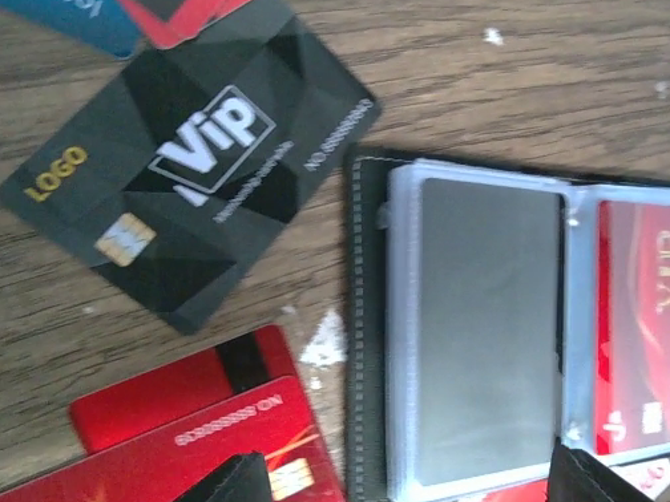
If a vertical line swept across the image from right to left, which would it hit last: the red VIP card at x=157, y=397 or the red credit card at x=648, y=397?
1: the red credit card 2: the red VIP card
2

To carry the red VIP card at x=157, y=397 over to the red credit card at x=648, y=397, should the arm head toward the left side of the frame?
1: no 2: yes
1

